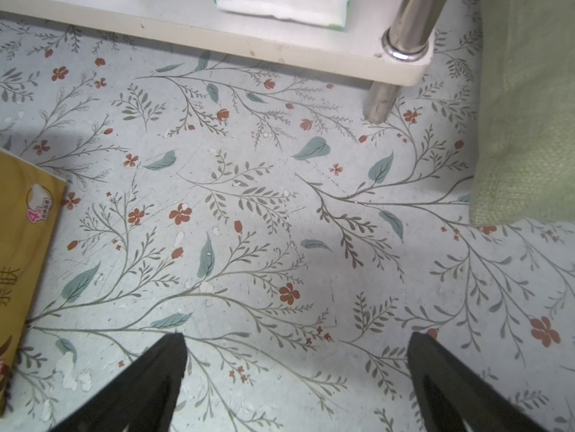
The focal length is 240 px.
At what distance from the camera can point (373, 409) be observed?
15.7 cm

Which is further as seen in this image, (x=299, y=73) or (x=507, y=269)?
(x=299, y=73)

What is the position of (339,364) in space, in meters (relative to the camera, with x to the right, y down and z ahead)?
(0.036, 0.094, 0.165)

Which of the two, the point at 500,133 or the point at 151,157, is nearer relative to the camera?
the point at 500,133

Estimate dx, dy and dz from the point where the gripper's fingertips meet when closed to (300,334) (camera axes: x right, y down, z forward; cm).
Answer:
(0.6, 2.9, 7.6)

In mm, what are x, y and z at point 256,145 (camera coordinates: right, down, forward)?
(-28, -59, 218)

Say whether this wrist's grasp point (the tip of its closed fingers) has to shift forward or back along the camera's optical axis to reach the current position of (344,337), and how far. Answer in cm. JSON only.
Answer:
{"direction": "forward", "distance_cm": 7.4}

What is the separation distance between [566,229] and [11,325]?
0.411 meters

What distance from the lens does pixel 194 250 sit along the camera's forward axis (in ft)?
0.631

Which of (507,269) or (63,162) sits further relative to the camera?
(63,162)

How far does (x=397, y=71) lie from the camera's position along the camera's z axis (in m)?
0.159

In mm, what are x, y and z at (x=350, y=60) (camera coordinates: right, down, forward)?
(43, -99, 161)

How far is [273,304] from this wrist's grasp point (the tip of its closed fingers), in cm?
8.4

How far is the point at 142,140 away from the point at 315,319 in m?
0.208

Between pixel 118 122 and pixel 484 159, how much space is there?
0.293 m

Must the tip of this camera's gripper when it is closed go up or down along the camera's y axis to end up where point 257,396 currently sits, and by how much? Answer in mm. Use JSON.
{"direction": "down", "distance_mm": 61}

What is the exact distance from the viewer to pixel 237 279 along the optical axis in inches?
7.26

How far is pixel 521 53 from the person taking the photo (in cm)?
14.5

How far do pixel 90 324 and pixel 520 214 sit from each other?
0.279m

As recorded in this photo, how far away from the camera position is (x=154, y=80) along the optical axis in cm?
24.4

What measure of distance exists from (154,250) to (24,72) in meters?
0.235

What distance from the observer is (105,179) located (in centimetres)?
21.4

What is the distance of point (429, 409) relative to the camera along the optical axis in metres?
0.082

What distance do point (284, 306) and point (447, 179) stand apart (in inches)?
6.59

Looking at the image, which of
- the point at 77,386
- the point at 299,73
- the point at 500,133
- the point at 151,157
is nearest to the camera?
the point at 500,133

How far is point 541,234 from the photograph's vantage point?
184mm

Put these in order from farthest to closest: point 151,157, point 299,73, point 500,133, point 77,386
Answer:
1. point 299,73
2. point 151,157
3. point 77,386
4. point 500,133
